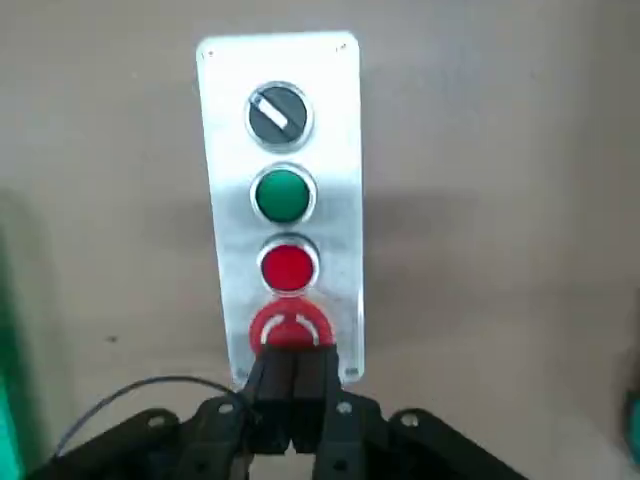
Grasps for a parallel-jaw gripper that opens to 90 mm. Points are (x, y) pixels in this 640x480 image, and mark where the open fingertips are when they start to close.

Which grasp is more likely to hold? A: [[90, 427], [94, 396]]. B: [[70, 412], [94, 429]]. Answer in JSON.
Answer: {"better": "B", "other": "slips"}

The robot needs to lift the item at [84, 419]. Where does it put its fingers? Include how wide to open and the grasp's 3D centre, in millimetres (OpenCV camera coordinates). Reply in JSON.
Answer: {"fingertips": [[78, 399], [105, 424]], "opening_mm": 27, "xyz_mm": [-172, 125, 285]}

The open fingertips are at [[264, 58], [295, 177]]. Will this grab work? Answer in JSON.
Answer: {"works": false, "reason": "blocked"}

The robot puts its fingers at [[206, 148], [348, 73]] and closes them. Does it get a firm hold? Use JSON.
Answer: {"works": true}

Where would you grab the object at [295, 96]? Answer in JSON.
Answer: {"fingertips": [[241, 163], [320, 73]]}

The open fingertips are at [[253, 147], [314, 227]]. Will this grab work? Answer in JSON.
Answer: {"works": false, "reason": "slips"}

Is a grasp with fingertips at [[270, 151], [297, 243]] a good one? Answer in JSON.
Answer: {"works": false, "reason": "slips"}

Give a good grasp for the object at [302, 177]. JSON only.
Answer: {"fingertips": [[236, 193], [332, 204]]}

